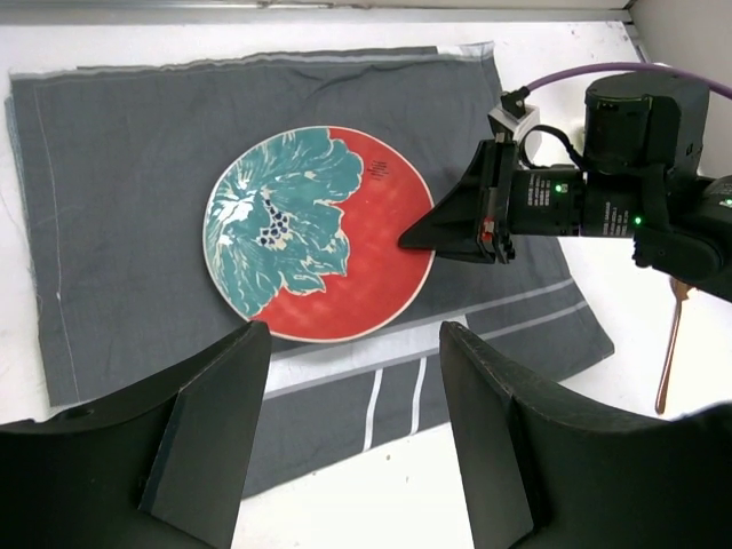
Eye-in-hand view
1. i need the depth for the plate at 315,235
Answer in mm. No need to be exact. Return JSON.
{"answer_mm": 439}
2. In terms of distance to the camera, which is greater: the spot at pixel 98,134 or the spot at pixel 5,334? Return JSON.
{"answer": "spot at pixel 98,134"}
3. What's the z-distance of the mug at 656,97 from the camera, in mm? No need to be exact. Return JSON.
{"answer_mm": null}
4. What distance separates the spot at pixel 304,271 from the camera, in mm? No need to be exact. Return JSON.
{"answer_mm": 425}
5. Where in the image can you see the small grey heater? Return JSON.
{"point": null}
